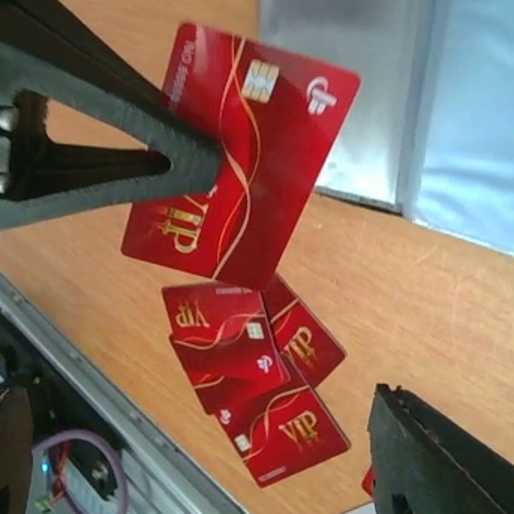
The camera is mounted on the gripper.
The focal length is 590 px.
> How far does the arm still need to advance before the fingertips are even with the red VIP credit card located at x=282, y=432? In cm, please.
15.9 cm forward.
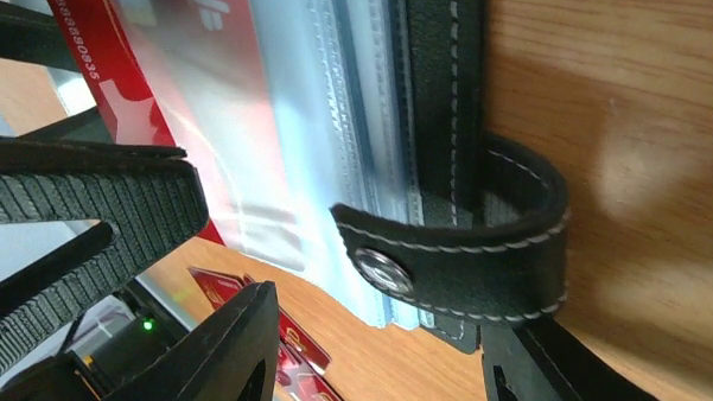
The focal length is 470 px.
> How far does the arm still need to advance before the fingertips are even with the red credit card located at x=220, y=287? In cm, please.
11.8 cm forward.
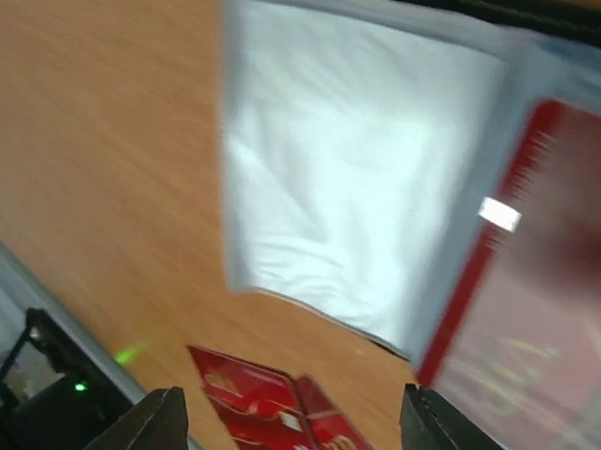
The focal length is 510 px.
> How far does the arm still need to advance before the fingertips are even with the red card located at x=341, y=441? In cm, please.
8.3 cm forward.
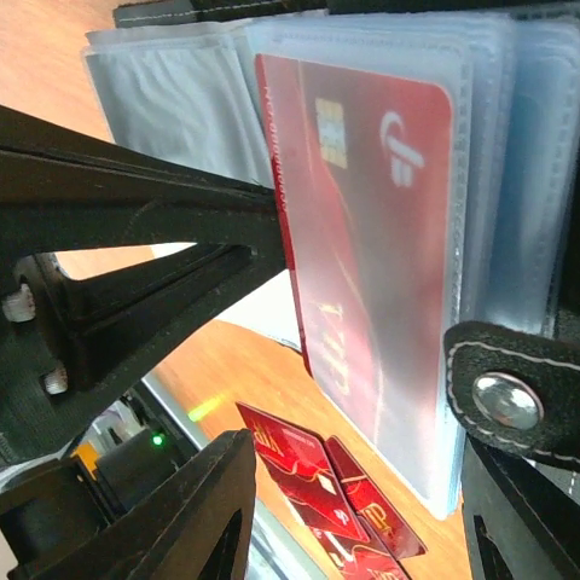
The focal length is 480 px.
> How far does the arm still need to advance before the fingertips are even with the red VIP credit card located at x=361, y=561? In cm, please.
7.4 cm forward.
